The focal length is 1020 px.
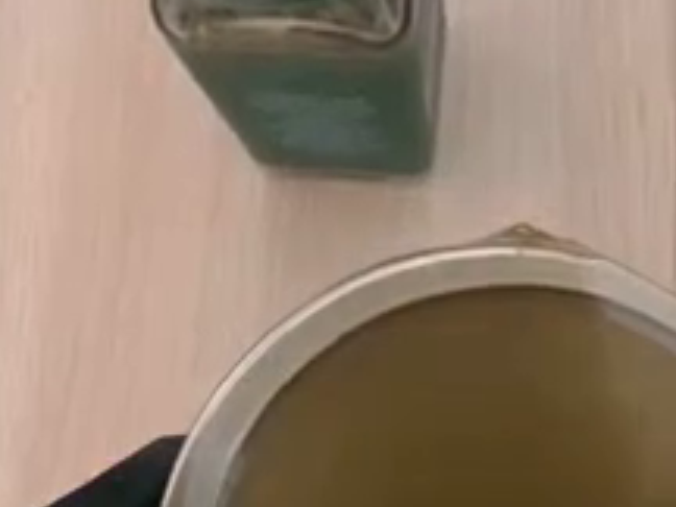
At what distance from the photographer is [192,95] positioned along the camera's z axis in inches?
9.76

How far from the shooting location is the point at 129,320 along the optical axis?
238mm

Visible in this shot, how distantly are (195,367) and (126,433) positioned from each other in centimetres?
2.2

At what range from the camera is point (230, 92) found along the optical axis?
185mm

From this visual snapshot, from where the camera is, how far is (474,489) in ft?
0.274

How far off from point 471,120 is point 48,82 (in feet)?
0.338

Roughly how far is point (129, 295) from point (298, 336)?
0.161 meters

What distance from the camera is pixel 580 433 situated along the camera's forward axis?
8.3 centimetres

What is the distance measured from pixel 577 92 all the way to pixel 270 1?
110mm

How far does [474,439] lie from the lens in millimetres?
83

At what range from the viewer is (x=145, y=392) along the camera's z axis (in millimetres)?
234

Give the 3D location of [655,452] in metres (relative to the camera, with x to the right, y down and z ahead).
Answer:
(0.027, 0.017, 0.082)

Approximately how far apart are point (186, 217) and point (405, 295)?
16.3 centimetres

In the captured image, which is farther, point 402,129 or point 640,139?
point 640,139

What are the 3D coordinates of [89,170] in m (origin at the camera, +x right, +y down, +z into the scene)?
(-0.059, -0.020, 0.247)

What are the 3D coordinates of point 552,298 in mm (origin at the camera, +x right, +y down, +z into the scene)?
(18, 4, 83)

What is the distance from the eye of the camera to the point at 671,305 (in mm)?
83

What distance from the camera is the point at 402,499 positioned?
8.4cm
